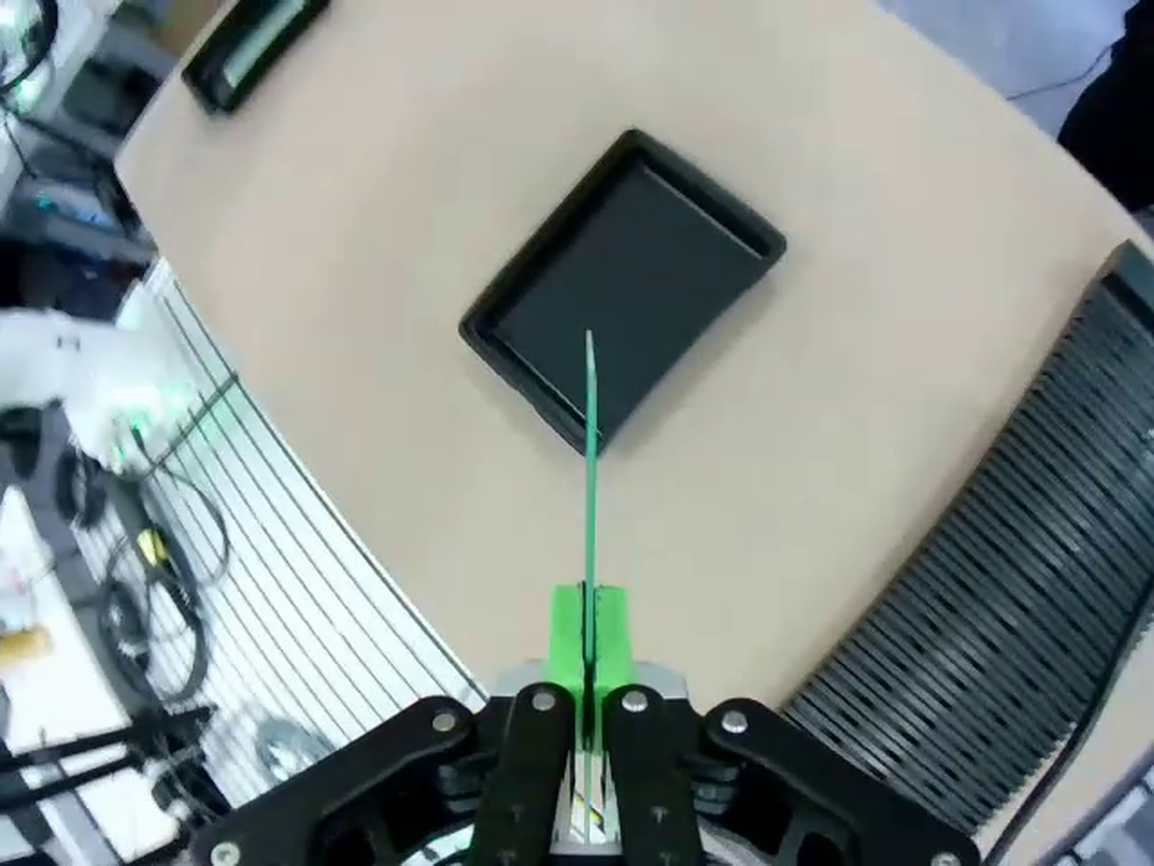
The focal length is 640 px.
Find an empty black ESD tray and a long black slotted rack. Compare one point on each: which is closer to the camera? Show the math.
Empty black ESD tray: pixel (622, 291), depth ≈ 43.8 cm
Long black slotted rack: pixel (1010, 598), depth ≈ 34.5 cm
Depths: 34.5 < 43.8
Closer: long black slotted rack
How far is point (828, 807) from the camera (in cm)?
7.7
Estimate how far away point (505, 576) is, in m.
0.46
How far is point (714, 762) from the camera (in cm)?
9.3
